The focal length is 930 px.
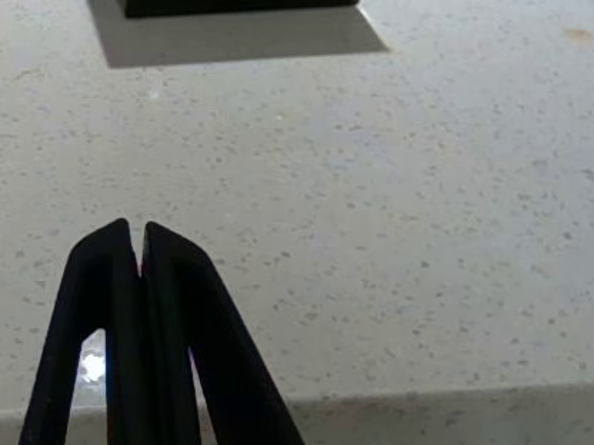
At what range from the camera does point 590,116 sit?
484mm

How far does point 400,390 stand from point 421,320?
3.8cm

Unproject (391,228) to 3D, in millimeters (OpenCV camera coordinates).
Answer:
(34, 3, 389)

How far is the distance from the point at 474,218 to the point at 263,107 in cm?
11.3

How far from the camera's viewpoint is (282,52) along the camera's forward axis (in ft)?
1.643

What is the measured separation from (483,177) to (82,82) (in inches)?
7.38

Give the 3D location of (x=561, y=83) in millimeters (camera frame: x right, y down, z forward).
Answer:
(123, -67, 507)

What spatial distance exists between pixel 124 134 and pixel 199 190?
0.169 ft

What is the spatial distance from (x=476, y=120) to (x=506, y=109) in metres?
0.019

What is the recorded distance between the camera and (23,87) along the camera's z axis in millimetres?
436

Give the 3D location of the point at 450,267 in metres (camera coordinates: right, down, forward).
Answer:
(0.054, 0.017, 0.374)

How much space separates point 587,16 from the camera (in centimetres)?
57.5

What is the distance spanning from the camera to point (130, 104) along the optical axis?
436mm

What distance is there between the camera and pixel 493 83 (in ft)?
1.636

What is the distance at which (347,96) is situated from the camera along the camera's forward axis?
18.53 inches

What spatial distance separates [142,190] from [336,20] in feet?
0.652

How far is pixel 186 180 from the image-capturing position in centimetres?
39.3

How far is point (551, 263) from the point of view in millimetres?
387
